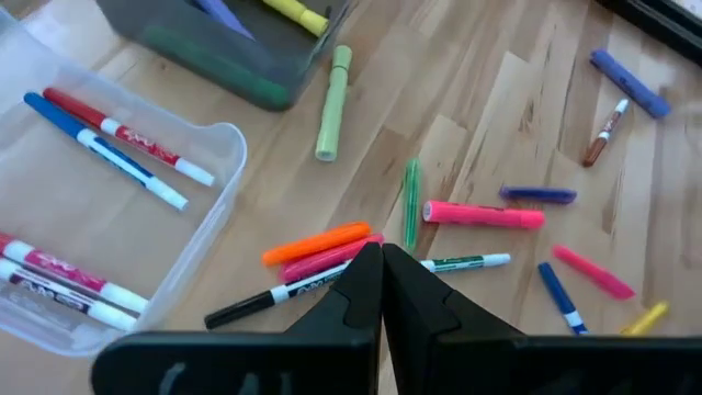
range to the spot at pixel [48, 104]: 25.7 cm
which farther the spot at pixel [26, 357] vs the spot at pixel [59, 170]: The spot at pixel [59, 170]
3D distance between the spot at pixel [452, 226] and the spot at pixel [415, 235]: 4.3 cm
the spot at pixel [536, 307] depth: 31.5 cm
